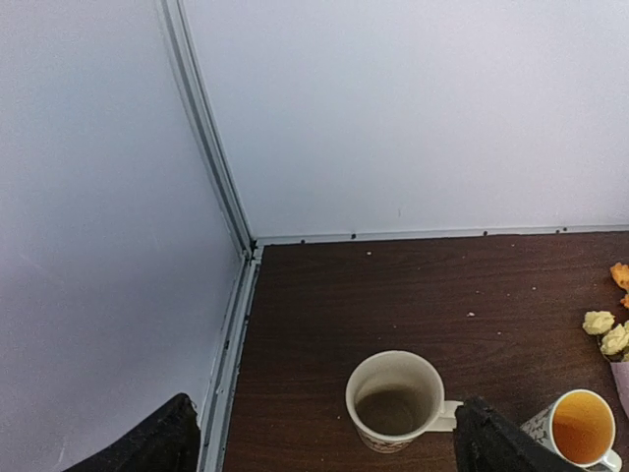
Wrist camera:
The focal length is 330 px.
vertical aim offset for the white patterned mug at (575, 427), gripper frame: down 225 millimetres
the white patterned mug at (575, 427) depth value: 275 millimetres
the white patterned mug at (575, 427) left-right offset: right 301 millimetres
